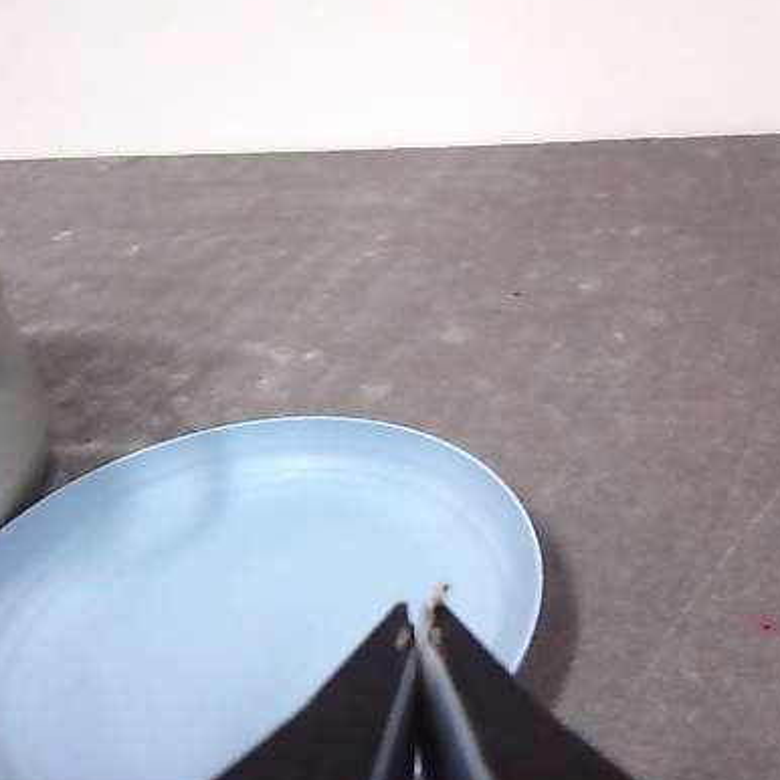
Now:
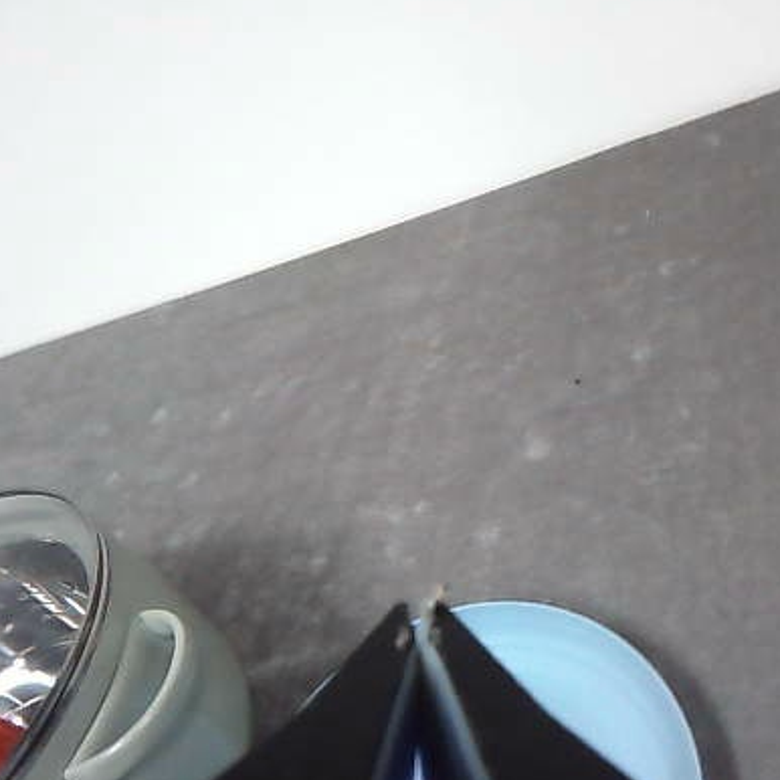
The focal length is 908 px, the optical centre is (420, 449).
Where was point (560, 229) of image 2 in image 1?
[541, 184]
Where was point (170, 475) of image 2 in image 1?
[50, 280]
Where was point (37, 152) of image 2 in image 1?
out of view
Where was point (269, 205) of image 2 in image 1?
[257, 87]
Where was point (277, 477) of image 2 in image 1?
[167, 304]
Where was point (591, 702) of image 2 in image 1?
[435, 538]
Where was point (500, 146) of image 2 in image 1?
[505, 102]
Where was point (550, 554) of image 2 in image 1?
[437, 417]
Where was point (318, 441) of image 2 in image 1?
[224, 285]
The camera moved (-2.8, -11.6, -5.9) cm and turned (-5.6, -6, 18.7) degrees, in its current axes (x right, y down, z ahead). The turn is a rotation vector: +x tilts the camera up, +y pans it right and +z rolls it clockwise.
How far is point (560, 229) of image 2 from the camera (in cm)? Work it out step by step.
Match in image 1: (541, 184)
Lens distortion: small
Without the rotation = (541, 184) rotated by (5.6, 6, -18.7) degrees = (532, 39)
Parallax in y = 39 − 229 = -190 px
Pixels from centre = 39 − 449 = -410 px
Depth = (focal length × move down − pixels from centre × move ahead) ÷ parallax = (908 × (-11.6) − (-410) × (-5.9)) ÷ (-190) = (-10532.8 − 2419) ÷ (-190) = -12951.8 ÷ (-190) = 68.2 cm
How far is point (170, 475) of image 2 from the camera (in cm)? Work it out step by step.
Match in image 1: (50, 280)
Lens distortion: small
Without the rotation = (50, 280) rotated by (5.6, 6, -18.7) degrees = (103, 307)
Parallax in y = 307 − 475 = -168 px
Pixels from centre = 307 − 449 = -142 px
Depth = (focal length × move down − pixels from centre × move ahead) ÷ parallax = (908 × (-11.6) − (-142) × (-5.9)) ÷ (-168) = (-10532.8 − 837.8) ÷ (-168) = -11370.6 ÷ (-168) = 67.7 cm
